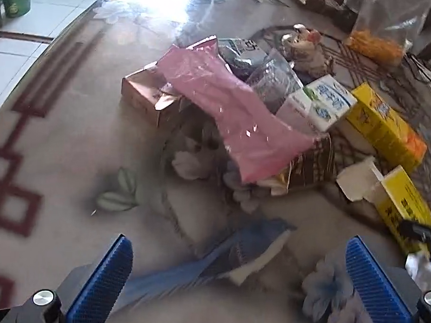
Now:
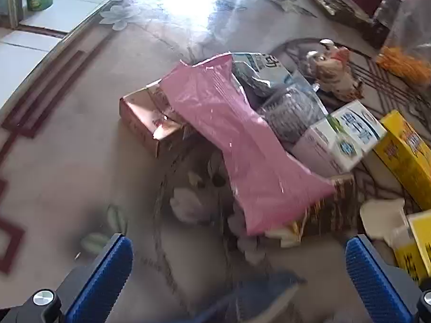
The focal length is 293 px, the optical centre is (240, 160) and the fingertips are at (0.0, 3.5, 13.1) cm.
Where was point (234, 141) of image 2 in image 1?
[225, 106]
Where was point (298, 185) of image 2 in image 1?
[283, 140]
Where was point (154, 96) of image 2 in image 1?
[152, 75]
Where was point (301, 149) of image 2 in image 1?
[282, 114]
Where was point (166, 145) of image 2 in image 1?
[165, 115]
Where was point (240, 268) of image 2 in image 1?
[238, 215]
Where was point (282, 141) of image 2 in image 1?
[266, 105]
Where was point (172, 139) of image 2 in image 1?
[170, 111]
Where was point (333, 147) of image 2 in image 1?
[309, 112]
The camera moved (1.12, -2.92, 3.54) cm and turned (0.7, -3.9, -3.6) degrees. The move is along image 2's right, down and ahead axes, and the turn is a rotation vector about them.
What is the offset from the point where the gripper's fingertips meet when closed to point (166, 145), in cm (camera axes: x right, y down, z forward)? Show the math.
Same point in image 1: (165, 115)
Lens distortion: small
Without the rotation = (165, 115) rotated by (-0.7, 3.9, 3.6) degrees = (189, 115)
Shift in y = 115 − 145 = -30 px
Pixels from centre = 115 − 160 = -45 px
Depth = (focal length × move down − pixels from centre × move ahead) / shift = (293 × (-2.92) − (-45) × 3.54) / (-30) = (-855.56 − (-159.3)) / (-30) = -696.26 / (-30) = 23.2 cm
Right of the camera = (x − centre x) × depth / focal length = (166 − 240) × 23.2 / 293 = -5.9 cm
Down from the camera = (y − centre y) × depth / focal length = (145 − 160) × 23.2 / 293 = -1.2 cm
Offset = (right, down, depth) − fingertips = (-5.9, -1.2, 23.2) − (0.0, 3.5, 13.1) = (-5.9, -4.7, 10.1) cm
Would closing now pinch that exact spot? no
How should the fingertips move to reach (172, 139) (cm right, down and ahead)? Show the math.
Same point in image 1: (170, 111)
Lens distortion: too large to triangulate
Estimated depth ≈ 23.3 cm
Right of the camera = (x − centre x) × depth / focal length = (172 − 240) × 23.3 / 293 = -5.4 cm
Down from the camera = (y − centre y) × depth / focal length = (139 − 160) × 23.3 / 293 = -1.7 cm
Offset = (right, down, depth) − fingertips = (-5.4, -1.7, 23.3) − (0.0, 3.5, 13.1) = (-5.4, -5.2, 10.2) cm
Would closing now pinch that exact spot? no
